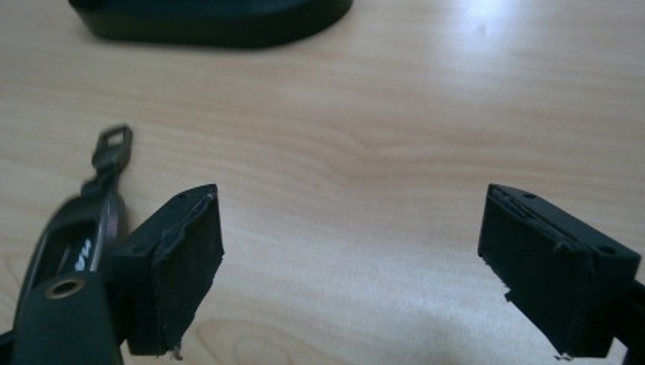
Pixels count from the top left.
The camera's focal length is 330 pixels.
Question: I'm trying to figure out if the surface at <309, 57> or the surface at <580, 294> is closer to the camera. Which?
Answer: The surface at <580, 294>.

